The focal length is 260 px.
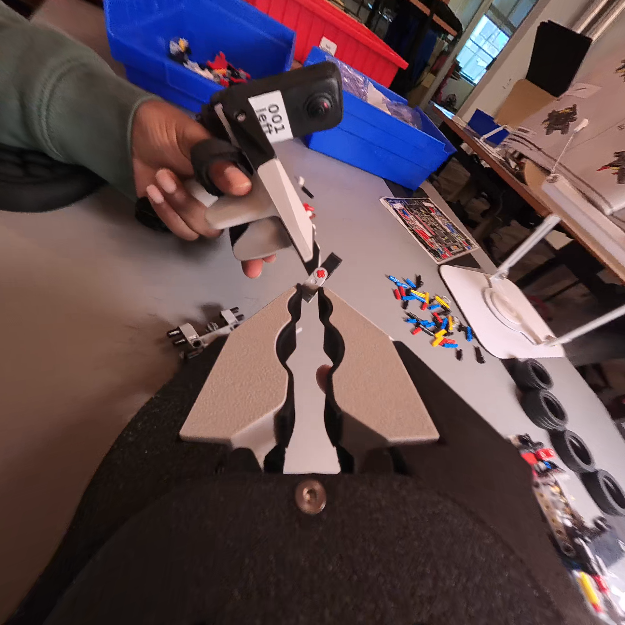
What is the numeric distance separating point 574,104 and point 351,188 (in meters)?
0.323

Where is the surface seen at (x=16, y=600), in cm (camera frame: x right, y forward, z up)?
(-12.3, 10.9, -12.0)

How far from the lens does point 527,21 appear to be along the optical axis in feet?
11.251

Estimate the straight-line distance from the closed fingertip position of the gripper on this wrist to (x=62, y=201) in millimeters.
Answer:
226

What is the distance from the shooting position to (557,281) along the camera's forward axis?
170.6cm

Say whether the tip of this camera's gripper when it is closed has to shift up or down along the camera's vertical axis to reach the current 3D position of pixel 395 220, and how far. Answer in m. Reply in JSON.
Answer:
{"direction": "up", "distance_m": 0.150}

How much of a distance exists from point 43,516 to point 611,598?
0.339 metres

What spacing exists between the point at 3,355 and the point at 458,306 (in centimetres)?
46.4

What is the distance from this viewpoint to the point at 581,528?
0.198 metres

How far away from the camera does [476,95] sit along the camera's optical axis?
397.8 centimetres

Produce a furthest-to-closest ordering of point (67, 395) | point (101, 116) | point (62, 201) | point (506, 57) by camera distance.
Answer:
point (506, 57)
point (62, 201)
point (101, 116)
point (67, 395)

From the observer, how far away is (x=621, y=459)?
348mm

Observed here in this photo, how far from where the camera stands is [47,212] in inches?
8.22

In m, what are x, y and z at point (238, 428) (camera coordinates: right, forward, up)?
(-0.018, 0.065, -0.029)

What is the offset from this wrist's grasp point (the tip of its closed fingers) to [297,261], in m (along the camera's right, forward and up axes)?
(-0.017, 0.147, 0.044)

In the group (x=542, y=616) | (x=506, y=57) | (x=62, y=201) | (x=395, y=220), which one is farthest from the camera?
(x=506, y=57)

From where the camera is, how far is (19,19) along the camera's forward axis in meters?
0.195

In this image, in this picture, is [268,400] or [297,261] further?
[297,261]

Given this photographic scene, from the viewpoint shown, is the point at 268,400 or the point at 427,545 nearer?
the point at 427,545

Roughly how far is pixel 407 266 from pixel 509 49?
212.45 inches

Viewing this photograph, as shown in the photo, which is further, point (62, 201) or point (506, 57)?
point (506, 57)

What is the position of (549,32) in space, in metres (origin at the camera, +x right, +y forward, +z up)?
(1.180, 1.303, 1.394)

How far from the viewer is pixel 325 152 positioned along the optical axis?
492 mm

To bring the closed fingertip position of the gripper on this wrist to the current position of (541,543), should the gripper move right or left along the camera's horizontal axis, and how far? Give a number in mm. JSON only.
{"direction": "right", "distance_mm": 41}

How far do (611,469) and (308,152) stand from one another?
63.5 cm

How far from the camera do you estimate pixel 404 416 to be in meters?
0.069

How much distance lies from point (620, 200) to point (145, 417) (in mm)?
467
